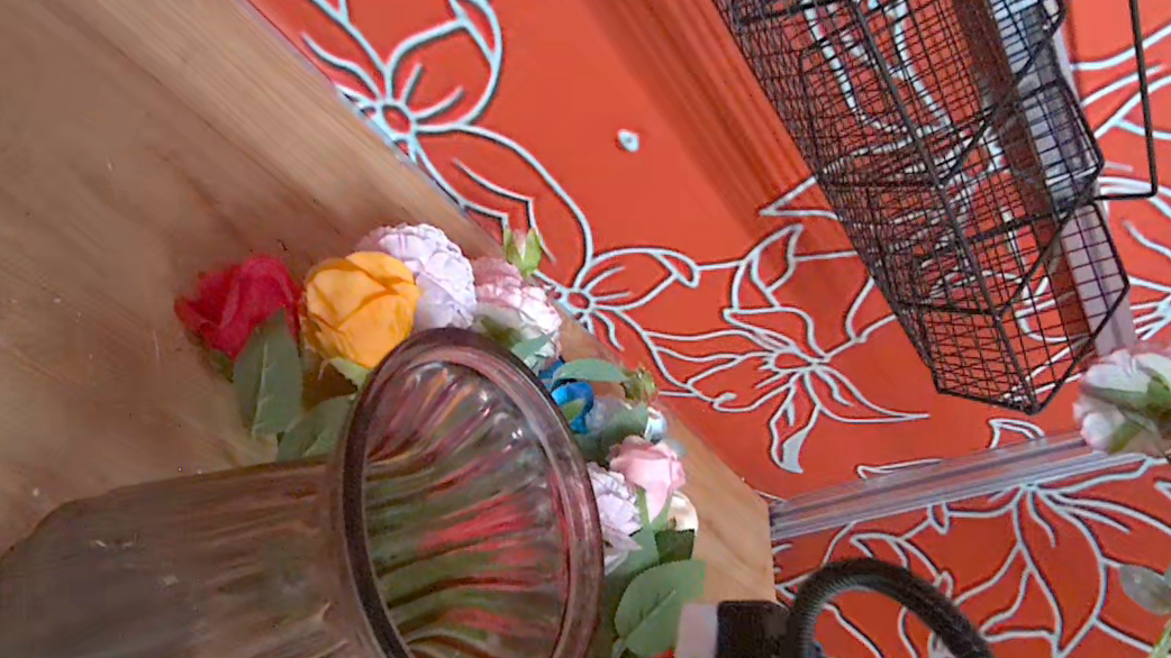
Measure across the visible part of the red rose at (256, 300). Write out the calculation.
True span ≈ 5.5 cm
Edges: (187, 327), (297, 286)
Apparent span = √((297 - 187)² + (327 - 286)²) = 117 px
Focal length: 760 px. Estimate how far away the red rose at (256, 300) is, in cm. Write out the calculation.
Depth = focal length · true span / apparent span = 760 · 5.5 / 117 = 35.7 cm
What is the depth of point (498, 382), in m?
0.224
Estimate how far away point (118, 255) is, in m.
0.363
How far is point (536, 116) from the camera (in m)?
0.564
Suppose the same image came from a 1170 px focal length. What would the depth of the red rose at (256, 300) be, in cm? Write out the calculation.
Depth = focal length · true span / apparent span = 1170 · 5.5 / 117 = 55.0 cm
